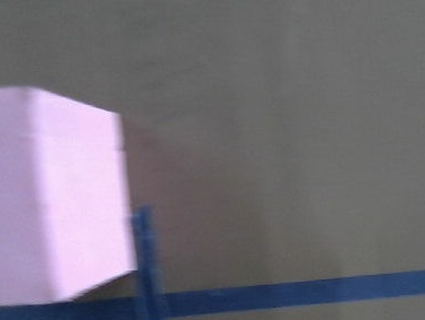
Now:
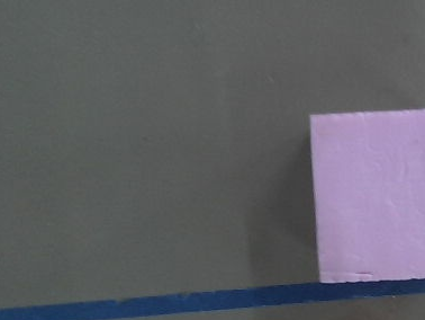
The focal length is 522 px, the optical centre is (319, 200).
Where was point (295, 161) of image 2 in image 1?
hidden
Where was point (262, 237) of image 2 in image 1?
out of view
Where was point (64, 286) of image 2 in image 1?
out of view
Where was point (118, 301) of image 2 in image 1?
out of view
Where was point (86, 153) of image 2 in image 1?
out of view
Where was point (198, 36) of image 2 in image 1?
out of view
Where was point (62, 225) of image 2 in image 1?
out of view
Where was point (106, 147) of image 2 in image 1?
out of view
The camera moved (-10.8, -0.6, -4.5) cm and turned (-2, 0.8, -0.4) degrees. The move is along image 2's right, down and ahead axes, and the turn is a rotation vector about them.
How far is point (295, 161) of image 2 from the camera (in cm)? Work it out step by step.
In image 1: hidden, so can't triangulate
Depth ≈ 25.7 cm
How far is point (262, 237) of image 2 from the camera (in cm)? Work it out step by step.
In image 1: out of view, so can't triangulate
Depth ≈ 25.9 cm
